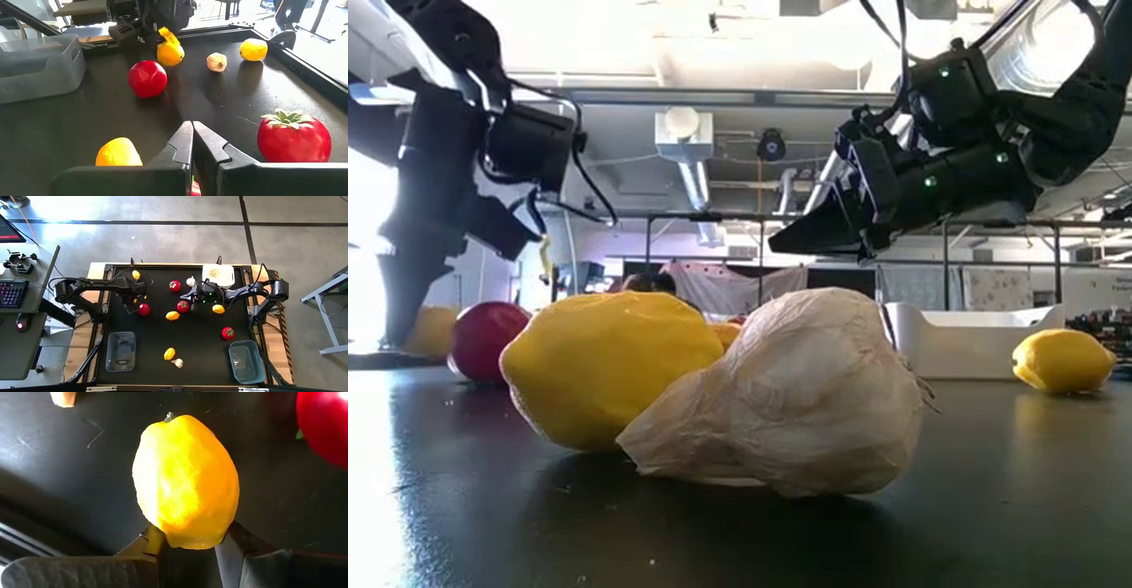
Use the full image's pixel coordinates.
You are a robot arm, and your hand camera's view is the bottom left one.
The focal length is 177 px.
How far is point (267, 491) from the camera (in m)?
0.130
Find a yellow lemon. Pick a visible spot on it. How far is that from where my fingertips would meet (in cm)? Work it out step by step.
Where the fingertips would meet: at (191, 522), depth ≈ 11.0 cm
Yellow lemon: at (185, 481), depth ≈ 7.2 cm
Forward = object depth - fingertip depth = 7.2 - 11.0 = -3.8 cm
Right of the fingertips ≈ -0.6 cm
Down from the fingertips ≈ -2.3 cm
Distance = sqrt(forward^2 + right^2 + down^2) = sqrt((-3.8)^2 + (-0.6)^2 + (-2.3)^2) = 4.5 cm
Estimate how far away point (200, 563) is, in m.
0.175
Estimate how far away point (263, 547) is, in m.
0.065
